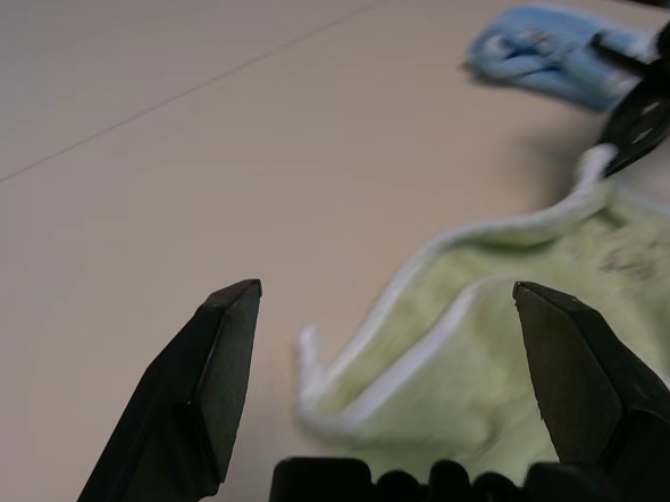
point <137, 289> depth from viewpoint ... 27.2 cm
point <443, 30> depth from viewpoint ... 53.5 cm
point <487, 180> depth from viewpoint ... 33.4 cm
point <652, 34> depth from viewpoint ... 51.8 cm
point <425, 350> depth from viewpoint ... 23.6 cm
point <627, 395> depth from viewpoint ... 7.4 cm
